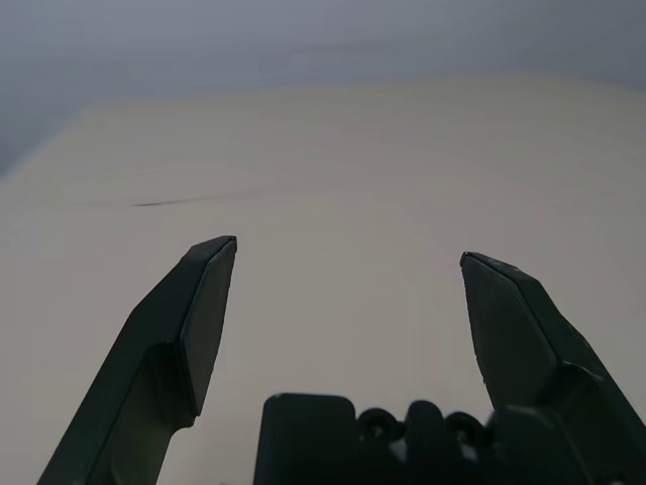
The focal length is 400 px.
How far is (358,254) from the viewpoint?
33.4cm

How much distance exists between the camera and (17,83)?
830 millimetres

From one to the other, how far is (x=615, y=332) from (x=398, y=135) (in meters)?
0.395

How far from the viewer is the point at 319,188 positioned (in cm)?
44.9

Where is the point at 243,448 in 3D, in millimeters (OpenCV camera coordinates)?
(-39, 102, 198)

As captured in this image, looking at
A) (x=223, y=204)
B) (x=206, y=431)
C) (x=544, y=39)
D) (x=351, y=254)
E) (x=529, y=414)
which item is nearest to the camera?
(x=529, y=414)

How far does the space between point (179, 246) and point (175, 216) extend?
0.214 ft

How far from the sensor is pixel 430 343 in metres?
0.245

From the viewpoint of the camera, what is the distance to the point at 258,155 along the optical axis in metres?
0.556

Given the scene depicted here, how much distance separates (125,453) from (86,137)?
2.535ft

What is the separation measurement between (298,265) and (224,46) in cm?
64.6

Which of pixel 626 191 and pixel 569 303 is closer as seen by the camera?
pixel 569 303

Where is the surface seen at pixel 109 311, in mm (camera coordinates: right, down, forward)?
(-158, 50, 296)

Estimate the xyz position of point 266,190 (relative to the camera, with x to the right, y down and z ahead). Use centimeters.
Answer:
(-6.3, -6.1, 45.6)

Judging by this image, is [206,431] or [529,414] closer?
[529,414]

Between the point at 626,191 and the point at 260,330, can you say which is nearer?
the point at 260,330

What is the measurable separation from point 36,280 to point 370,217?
0.300 meters

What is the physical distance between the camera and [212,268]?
0.100 meters

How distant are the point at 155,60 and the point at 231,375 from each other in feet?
2.543

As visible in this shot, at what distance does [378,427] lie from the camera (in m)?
0.064

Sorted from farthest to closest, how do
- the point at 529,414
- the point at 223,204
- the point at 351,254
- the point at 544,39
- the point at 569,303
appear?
the point at 544,39, the point at 223,204, the point at 351,254, the point at 569,303, the point at 529,414

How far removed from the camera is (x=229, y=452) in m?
0.197

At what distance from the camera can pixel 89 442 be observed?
0.200ft
